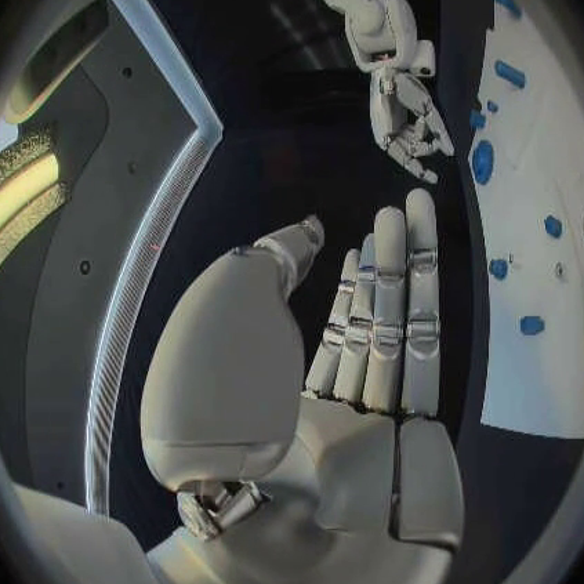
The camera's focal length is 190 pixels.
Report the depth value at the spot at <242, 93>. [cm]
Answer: Roughly 118.9 centimeters.
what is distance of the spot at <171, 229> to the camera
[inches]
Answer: 41.0 inches from the camera.
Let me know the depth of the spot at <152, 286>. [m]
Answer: Close to 0.905 meters.
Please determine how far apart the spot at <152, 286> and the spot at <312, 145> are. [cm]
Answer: Somewhere around 112.7 centimeters.
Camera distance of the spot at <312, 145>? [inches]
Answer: Roughly 37.2 inches.
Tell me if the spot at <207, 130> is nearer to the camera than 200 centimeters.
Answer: Yes.
